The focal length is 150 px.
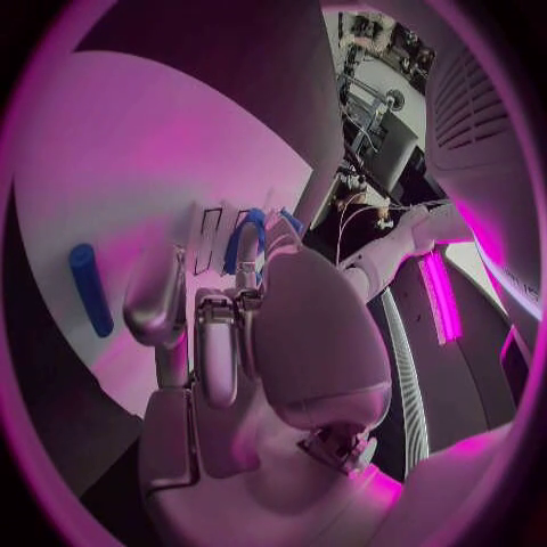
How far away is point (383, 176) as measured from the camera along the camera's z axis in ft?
3.44

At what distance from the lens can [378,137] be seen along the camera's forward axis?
3.222ft

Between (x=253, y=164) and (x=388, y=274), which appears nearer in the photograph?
(x=253, y=164)

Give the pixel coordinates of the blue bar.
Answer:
(90, 288)

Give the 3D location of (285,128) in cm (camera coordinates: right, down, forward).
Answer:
(1.8, -13.1, 14.4)

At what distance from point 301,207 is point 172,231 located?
350 mm

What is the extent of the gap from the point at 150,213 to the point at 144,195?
0.01 meters

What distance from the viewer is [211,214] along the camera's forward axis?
111 millimetres

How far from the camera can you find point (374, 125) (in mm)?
977

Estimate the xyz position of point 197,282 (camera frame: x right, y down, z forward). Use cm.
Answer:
(-8.0, 0.8, 16.0)

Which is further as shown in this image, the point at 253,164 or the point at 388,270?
the point at 388,270

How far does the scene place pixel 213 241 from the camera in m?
0.13

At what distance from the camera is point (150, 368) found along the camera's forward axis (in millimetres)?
149

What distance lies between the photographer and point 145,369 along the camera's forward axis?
0.457ft

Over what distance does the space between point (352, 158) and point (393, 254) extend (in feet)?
1.81

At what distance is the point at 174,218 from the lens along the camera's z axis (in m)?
0.10

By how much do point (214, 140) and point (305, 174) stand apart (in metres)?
0.24

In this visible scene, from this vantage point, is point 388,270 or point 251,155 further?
point 388,270
